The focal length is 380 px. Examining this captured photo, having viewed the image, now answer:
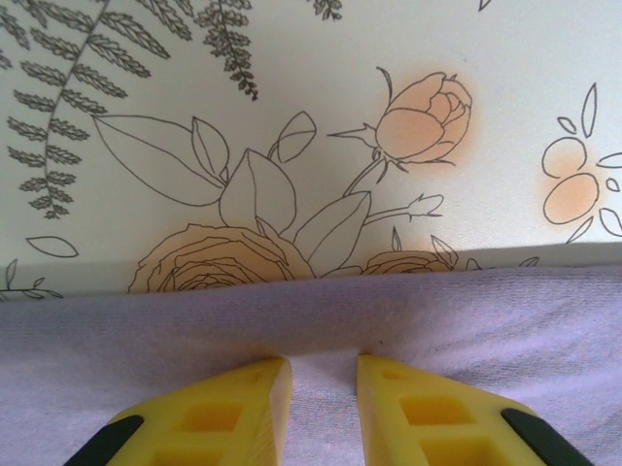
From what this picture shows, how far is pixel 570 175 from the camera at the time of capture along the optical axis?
8.0 cm

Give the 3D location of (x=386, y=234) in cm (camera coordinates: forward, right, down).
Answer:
(8.1, 1.5, 0.0)

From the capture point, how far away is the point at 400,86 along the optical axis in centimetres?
7.0

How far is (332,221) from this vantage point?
0.079 m

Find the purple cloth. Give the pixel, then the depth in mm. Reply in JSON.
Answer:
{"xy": [485, 320], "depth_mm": 87}

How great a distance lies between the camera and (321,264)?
3.25 inches

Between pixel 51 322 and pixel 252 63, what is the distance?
67 millimetres

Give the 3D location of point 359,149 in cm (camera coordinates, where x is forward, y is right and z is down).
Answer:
(7.4, 0.9, -1.6)

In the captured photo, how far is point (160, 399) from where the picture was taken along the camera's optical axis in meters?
0.069

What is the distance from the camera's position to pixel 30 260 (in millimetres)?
76

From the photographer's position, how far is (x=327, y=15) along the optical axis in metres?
0.064

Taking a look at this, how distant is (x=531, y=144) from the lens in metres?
0.077

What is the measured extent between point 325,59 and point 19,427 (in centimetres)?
10.7

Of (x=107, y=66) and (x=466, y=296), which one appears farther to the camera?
(x=466, y=296)

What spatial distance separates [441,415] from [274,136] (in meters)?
0.062
